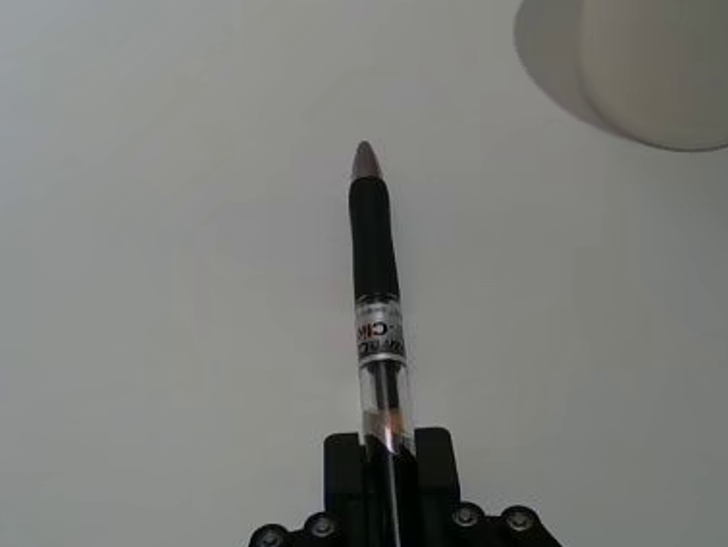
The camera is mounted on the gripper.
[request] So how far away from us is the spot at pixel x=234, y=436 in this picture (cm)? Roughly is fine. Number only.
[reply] 18
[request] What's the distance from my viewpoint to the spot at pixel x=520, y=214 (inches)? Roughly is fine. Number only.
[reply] 8
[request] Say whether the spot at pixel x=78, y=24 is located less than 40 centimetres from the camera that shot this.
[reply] Yes.
